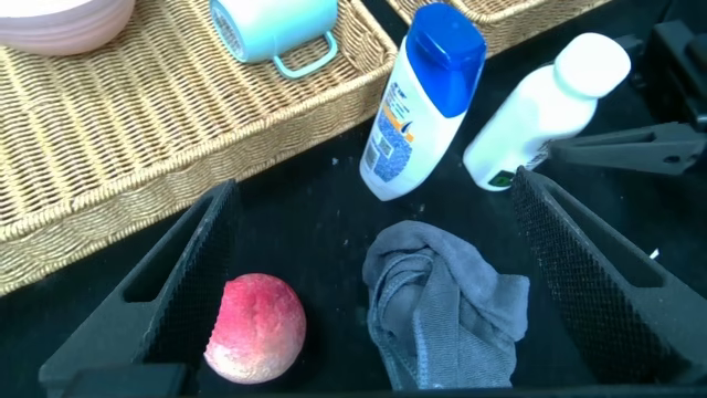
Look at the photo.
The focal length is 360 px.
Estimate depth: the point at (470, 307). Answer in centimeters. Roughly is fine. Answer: 24 centimeters
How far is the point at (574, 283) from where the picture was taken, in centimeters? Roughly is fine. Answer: 9 centimeters
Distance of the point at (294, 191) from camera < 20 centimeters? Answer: No
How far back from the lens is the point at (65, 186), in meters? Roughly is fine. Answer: 0.28 meters
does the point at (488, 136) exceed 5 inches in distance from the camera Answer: Yes
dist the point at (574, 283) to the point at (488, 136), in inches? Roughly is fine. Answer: 10 inches
